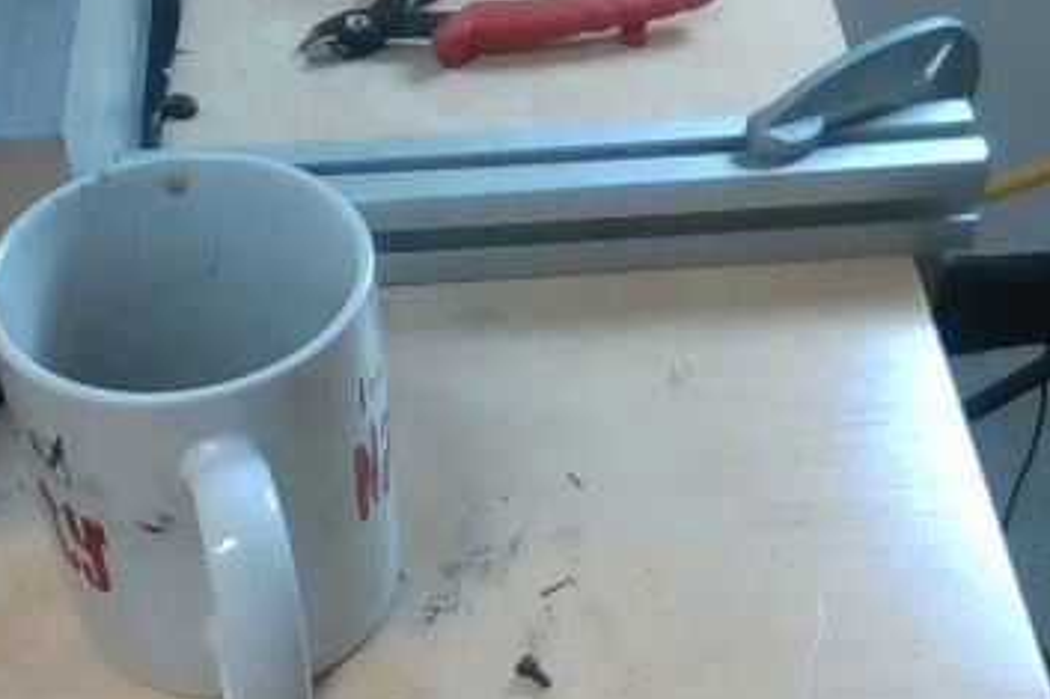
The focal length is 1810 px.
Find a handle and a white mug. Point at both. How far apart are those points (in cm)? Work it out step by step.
Handle: pixel (227, 477), depth: about 35.8 cm
White mug: pixel (182, 301), depth: about 43.3 cm
Gap across the image: about 5.0 cm
Depth gap = 43.3 - 35.8 = 7.5 cm
Total distance = sqrt(gap across the image^2 + depth gap^2) = sqrt(5.0^2 + 7.5^2) = 9.0 cm
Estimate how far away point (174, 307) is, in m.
0.434
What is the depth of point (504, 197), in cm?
50.7
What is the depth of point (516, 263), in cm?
52.3
